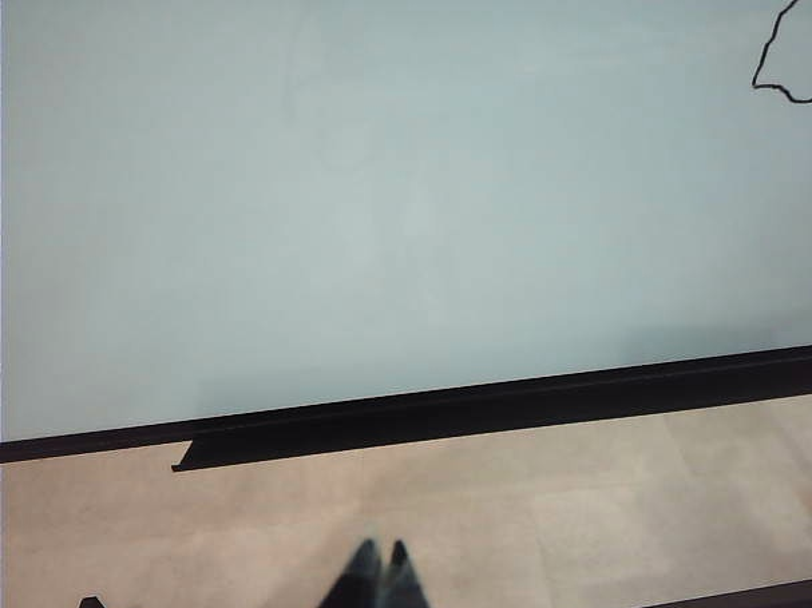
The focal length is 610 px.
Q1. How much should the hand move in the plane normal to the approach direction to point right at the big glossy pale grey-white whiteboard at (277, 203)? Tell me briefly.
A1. It's 8.6 cm left and 3.0 cm down.

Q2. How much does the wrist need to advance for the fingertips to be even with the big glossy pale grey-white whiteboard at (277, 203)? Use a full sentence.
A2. The along-axis distance from the fingertips to the big glossy pale grey-white whiteboard works out to 27.3 cm.

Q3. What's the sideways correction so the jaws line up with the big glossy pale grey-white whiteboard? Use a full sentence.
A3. The left-right offset of the big glossy pale grey-white whiteboard with respect to the end effector is 8.6 cm left.

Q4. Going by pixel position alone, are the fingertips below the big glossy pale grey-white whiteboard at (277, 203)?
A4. Yes.

